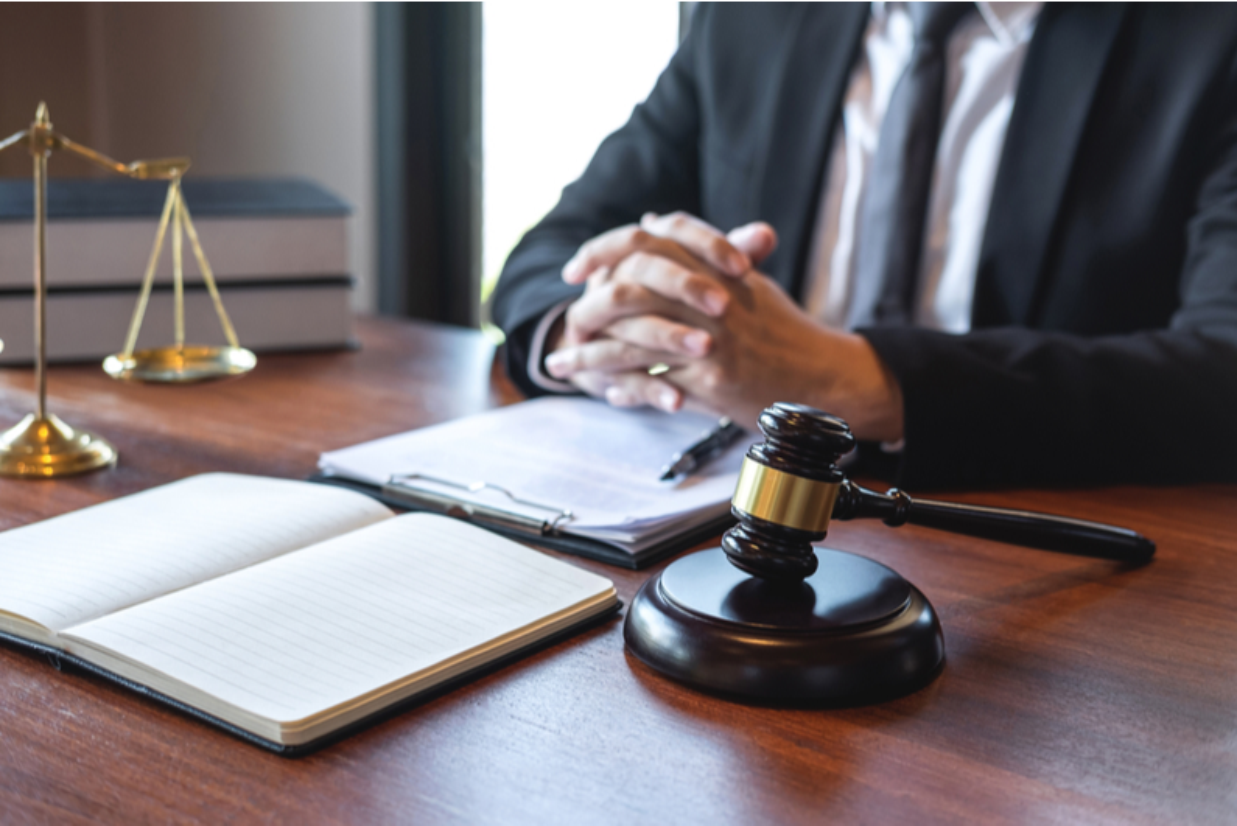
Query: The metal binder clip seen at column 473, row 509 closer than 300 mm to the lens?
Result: No
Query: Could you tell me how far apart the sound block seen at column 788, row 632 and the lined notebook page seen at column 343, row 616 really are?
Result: 147 mm
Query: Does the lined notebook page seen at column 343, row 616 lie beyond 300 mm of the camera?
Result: Yes
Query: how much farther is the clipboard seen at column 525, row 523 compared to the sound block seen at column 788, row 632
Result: 132 mm
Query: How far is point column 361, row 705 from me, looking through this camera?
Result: 509 mm
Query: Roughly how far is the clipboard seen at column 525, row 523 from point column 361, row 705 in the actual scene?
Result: 163 mm
